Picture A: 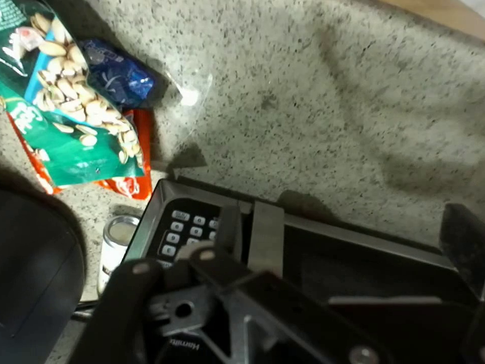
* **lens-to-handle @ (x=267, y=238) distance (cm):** 33.4
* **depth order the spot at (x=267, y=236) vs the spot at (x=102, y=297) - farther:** spot at (x=267, y=236)
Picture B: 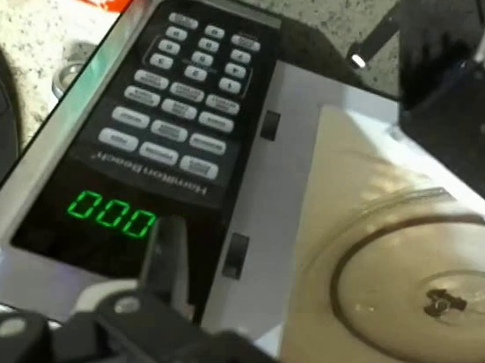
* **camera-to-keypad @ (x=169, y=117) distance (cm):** 30.8
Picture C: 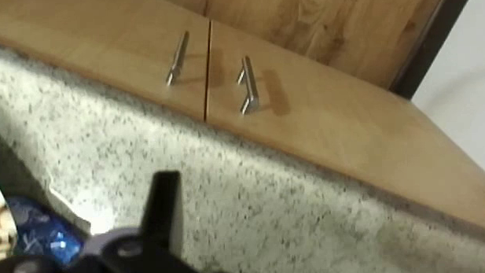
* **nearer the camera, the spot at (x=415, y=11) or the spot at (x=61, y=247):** spot at (x=61, y=247)
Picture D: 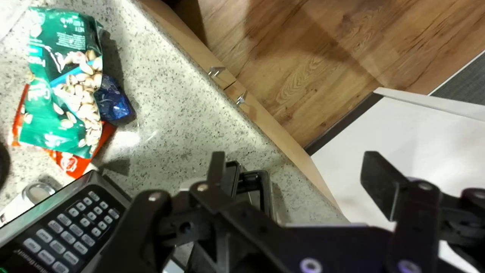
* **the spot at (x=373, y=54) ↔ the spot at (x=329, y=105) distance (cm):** 28.3
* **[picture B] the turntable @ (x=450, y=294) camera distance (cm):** 51.8
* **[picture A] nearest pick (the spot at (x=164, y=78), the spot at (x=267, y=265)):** spot at (x=267, y=265)
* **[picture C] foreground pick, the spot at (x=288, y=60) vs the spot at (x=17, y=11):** spot at (x=17, y=11)
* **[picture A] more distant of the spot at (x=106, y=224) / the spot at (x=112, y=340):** spot at (x=106, y=224)
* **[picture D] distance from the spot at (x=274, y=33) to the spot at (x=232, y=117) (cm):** 89.5
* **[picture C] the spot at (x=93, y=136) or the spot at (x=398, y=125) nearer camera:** spot at (x=93, y=136)
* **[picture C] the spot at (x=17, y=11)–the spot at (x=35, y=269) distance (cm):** 61.8
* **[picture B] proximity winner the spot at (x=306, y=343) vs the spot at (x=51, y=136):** spot at (x=51, y=136)
